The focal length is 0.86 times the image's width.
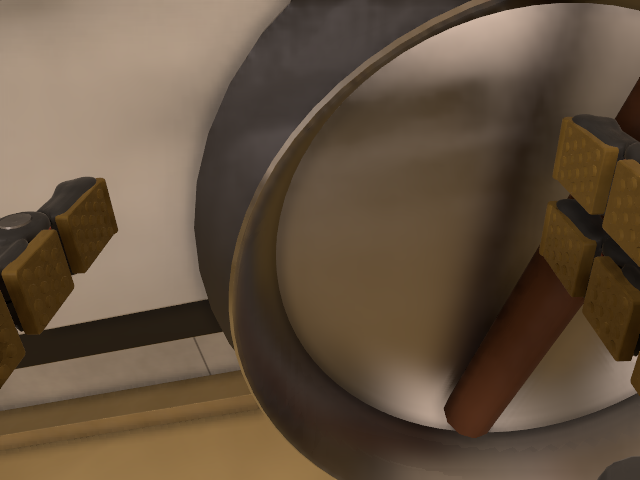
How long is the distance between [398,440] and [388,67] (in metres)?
0.18

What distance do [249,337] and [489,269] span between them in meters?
0.11

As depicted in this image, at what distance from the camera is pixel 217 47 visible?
0.22 metres

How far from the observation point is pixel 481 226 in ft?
0.76

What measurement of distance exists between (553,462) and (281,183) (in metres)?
0.20

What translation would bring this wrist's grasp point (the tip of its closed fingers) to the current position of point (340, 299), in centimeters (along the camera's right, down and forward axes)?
(0.7, 4.1, 8.3)

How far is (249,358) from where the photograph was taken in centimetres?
22.0

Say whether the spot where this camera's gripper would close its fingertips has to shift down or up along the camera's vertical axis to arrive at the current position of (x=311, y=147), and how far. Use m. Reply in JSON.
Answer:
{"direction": "up", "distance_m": 0.022}

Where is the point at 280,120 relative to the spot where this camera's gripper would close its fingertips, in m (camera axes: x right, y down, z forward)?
(-0.018, -0.034, 0.054)

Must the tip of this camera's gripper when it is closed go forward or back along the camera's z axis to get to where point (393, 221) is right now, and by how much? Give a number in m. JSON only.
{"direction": "forward", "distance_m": 0.063}

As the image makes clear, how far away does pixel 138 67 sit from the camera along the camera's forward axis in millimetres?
227

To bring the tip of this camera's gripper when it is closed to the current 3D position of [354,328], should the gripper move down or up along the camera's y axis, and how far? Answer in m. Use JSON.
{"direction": "down", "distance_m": 0.055}

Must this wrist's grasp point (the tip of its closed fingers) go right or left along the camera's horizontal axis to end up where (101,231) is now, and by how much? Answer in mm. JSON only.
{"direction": "left", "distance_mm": 66}

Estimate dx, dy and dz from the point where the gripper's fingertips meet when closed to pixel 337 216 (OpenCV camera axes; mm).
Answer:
(5, 4, 62)

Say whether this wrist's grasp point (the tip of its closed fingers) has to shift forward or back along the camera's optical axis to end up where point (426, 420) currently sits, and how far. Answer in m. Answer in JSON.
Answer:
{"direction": "forward", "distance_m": 0.122}

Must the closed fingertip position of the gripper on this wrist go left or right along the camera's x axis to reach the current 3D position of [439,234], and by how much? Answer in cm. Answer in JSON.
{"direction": "right", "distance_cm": 4.8}

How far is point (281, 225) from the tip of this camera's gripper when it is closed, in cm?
6.7

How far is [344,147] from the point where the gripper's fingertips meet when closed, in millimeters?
52

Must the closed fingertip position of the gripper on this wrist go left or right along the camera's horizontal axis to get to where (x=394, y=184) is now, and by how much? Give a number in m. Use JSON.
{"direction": "right", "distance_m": 0.028}

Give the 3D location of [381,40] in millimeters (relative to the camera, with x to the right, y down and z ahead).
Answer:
(23, -75, 206)
